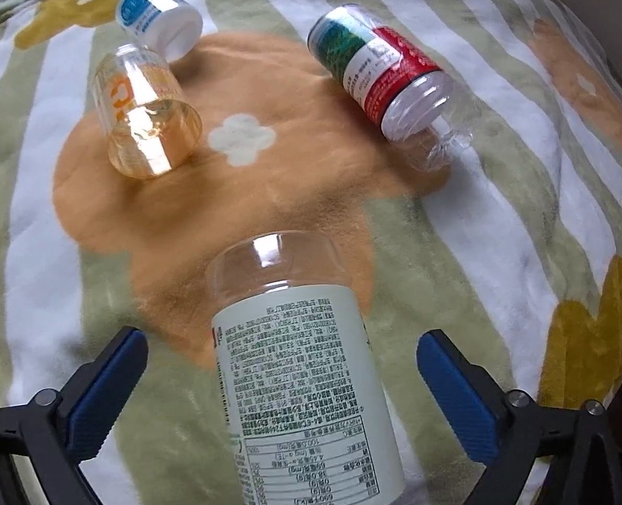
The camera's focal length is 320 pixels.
How much distance separates the camera from the spot at x=355, y=73? Report lengths in centimetres. Leave out the unit.
Answer: 16.9
Checking: how far is the spot at x=17, y=338 from my camera right now? Report lengths in centimetres. Leave out the unit.
Answer: 12.7
At what distance from the camera does the spot at x=99, y=390 appear? Report lengths in centimetres. Leave out the unit.
Answer: 6.9
